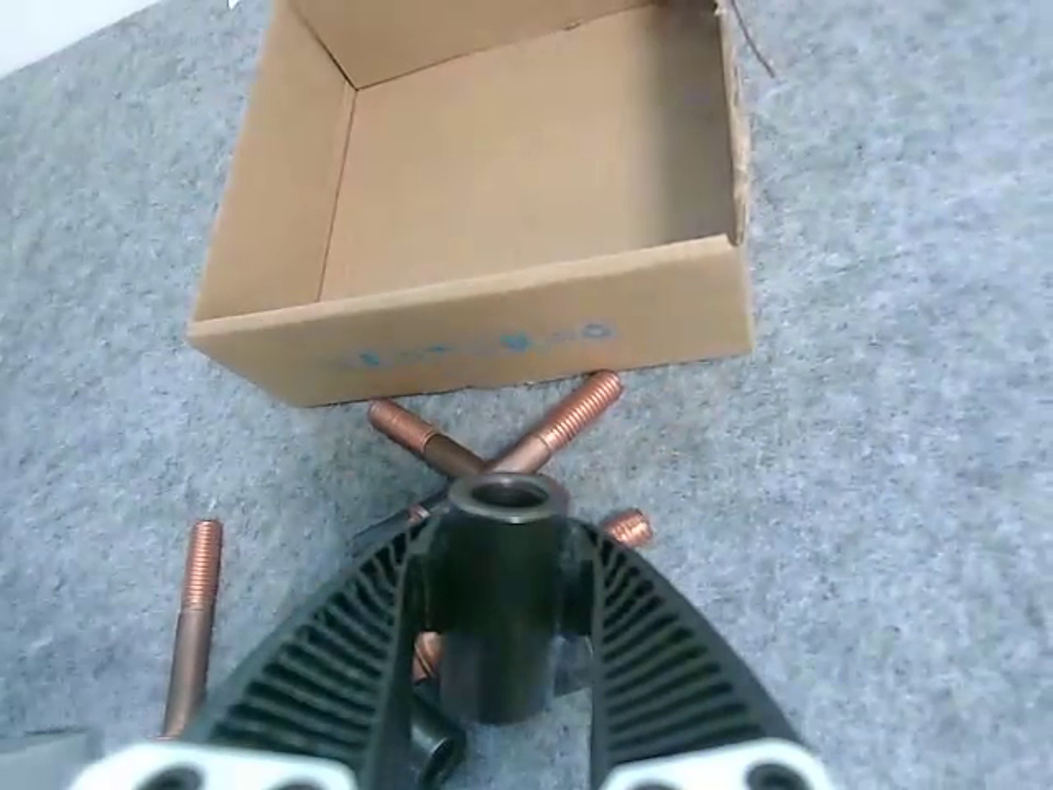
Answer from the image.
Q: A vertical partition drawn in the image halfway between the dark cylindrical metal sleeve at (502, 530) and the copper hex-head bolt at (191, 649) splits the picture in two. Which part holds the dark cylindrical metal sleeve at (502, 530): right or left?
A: right
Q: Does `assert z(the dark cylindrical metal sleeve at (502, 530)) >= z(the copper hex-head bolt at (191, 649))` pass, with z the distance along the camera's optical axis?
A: no
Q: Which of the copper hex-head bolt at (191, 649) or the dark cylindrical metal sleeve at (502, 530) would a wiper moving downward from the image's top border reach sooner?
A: the dark cylindrical metal sleeve
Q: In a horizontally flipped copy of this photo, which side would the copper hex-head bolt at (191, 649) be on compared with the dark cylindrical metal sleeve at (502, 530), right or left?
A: right
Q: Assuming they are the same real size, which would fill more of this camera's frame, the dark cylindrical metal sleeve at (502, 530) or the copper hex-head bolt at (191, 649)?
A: the dark cylindrical metal sleeve
